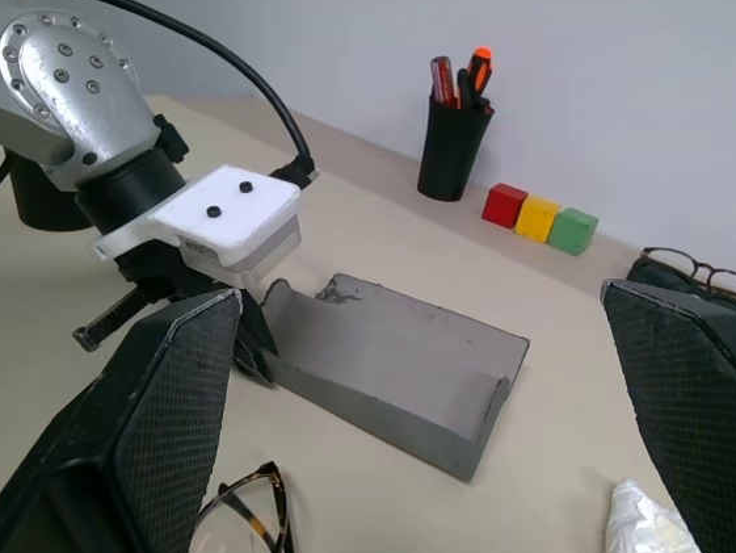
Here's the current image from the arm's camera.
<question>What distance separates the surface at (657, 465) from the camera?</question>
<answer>Looks like 0.084 m.</answer>
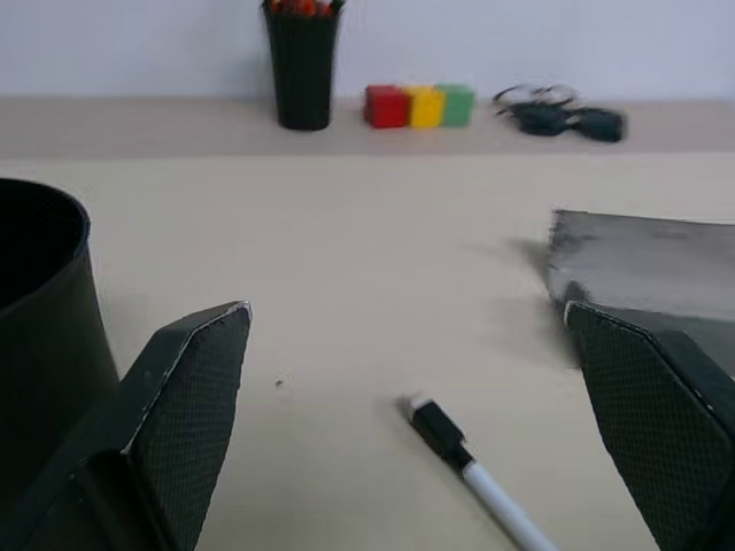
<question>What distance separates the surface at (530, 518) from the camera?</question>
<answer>Looks like 0.179 m.</answer>
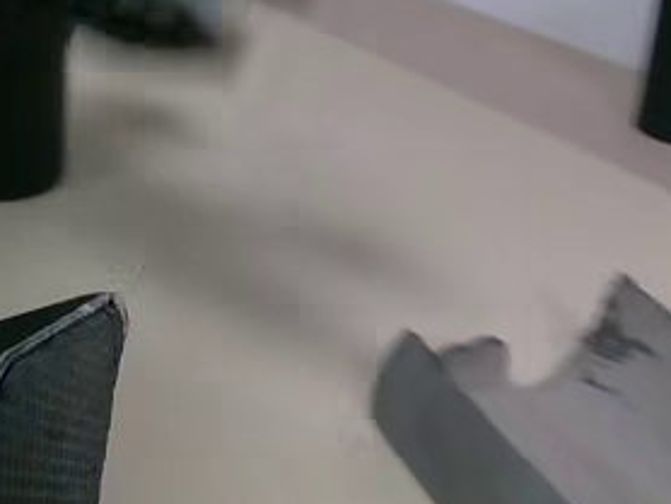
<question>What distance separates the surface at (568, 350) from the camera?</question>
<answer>Looks like 0.383 m.</answer>
